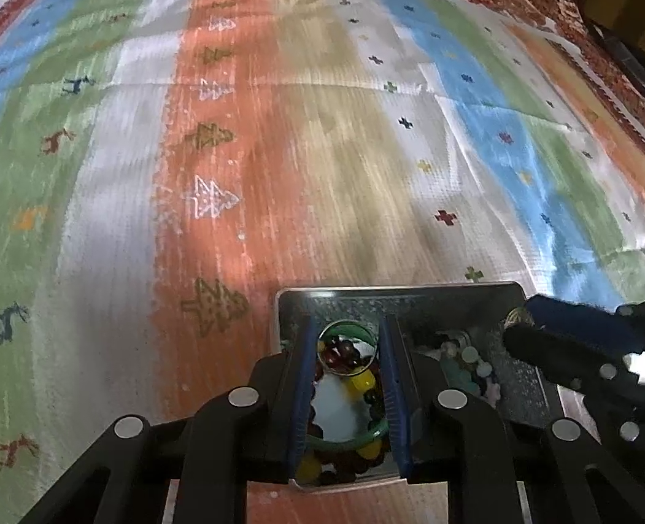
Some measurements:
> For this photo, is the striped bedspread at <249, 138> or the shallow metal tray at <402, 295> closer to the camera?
The shallow metal tray
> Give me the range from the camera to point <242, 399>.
8.0 cm
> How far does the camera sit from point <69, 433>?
16.1 cm
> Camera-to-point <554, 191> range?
37.9 cm
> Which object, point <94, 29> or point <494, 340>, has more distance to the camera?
Point <94, 29>
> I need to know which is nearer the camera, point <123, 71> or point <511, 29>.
Point <123, 71>
